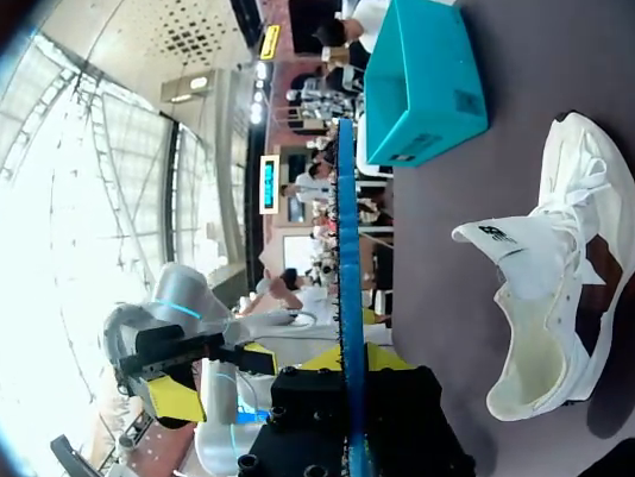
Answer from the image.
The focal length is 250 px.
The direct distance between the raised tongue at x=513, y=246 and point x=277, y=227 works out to six hundred sixty-eight centimetres.
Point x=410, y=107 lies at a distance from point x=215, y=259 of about seven hundred ten centimetres.
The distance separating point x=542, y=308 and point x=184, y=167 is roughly seven hundred eighteen centimetres.
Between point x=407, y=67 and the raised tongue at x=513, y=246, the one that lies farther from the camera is point x=407, y=67.
